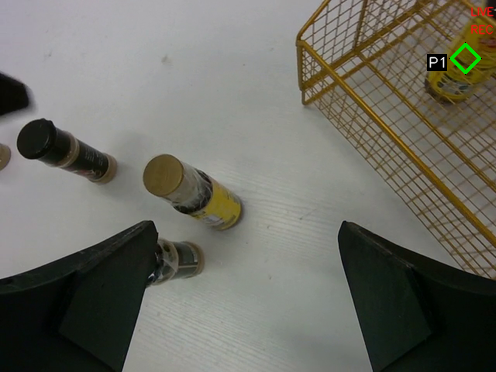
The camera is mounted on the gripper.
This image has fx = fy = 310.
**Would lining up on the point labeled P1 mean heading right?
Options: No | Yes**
Yes

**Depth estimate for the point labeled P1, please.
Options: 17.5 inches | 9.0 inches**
9.0 inches

